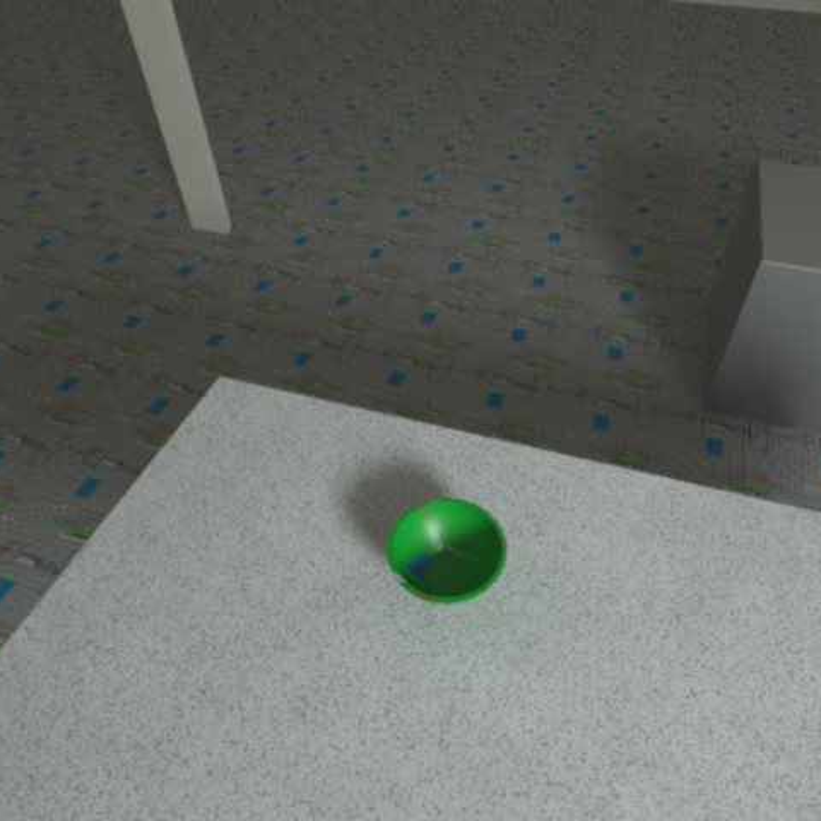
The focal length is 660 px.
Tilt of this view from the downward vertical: 44°
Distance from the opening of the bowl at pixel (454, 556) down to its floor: 3.7 cm
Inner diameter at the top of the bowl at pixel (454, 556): 9.1 cm
